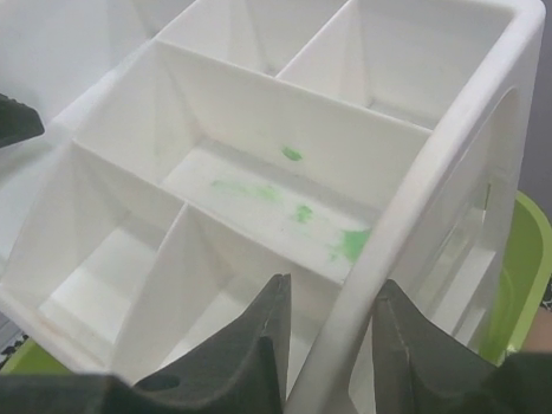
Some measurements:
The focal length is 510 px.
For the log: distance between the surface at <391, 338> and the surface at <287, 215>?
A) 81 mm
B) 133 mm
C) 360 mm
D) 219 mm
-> B)
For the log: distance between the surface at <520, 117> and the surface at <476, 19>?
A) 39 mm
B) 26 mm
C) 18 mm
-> A)
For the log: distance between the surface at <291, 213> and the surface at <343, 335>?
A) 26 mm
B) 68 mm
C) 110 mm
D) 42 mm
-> C)
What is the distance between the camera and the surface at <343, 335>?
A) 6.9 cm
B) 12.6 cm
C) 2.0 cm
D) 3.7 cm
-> B)
